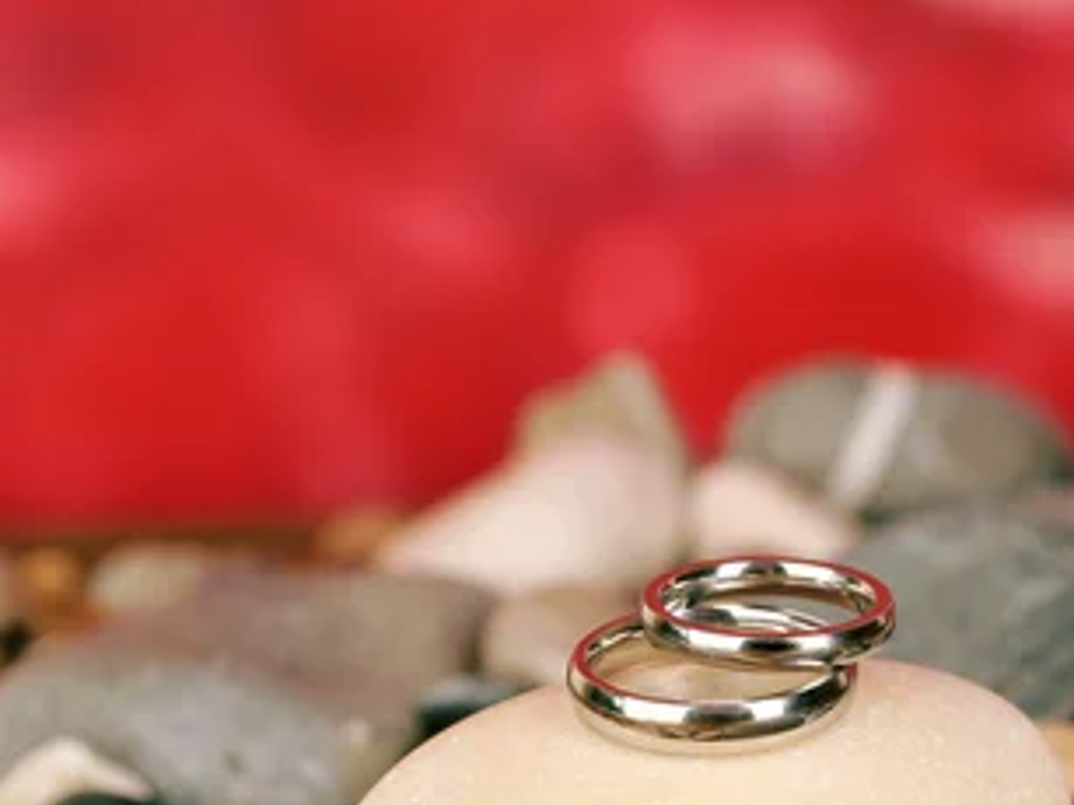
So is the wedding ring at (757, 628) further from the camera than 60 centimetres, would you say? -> no
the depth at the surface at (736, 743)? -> It's roughly 31.7 centimetres from the lens.
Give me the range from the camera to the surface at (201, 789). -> Roughly 39.6 centimetres from the viewpoint.
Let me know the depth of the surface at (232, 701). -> The surface at (232, 701) sits about 40.3 centimetres away.
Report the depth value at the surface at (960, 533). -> Roughly 42.3 centimetres.
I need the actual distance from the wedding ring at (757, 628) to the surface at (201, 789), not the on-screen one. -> About 8.5 centimetres apart.
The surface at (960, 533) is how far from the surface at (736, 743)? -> About 11.2 centimetres, straight-line.
